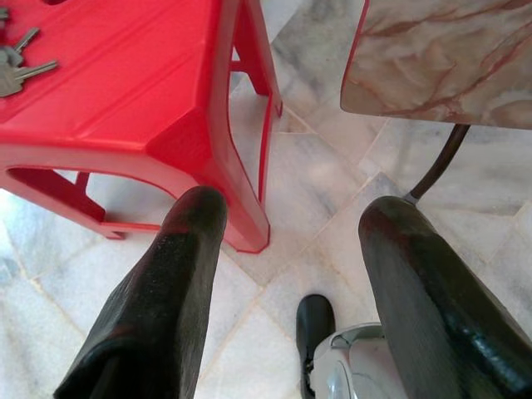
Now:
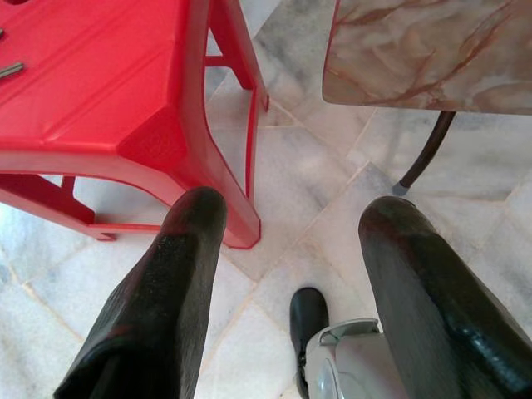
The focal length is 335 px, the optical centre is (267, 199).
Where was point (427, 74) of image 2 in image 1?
[446, 87]
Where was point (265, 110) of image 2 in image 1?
[278, 116]
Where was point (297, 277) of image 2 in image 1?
[304, 283]
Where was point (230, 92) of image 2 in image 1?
[244, 97]
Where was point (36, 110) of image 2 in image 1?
[67, 108]
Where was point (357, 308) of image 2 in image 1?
[364, 317]
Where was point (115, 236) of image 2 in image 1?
[124, 235]
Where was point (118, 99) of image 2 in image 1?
[149, 99]
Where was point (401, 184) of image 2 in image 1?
[411, 194]
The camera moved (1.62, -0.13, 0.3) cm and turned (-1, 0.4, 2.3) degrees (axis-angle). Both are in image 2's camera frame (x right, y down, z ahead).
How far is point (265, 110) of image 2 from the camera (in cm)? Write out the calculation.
In image 1: (278, 116)
Lens distortion: small
Corrected for the turn = (278, 116) rotated by (1, -0.4, -2.3) degrees = (272, 109)
Parallax in x = 272 - 265 = 7 px, too small to triangulate
Depth by eye ≈ 72.3 cm
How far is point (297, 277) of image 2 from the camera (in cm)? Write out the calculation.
In image 1: (304, 283)
Lens distortion: small
Corrected for the turn = (304, 283) rotated by (1, -0.4, -2.3) degrees = (305, 275)
Parallax in x = 305 - 297 = 8 px, too small to triangulate
Depth by eye ≈ 64.8 cm
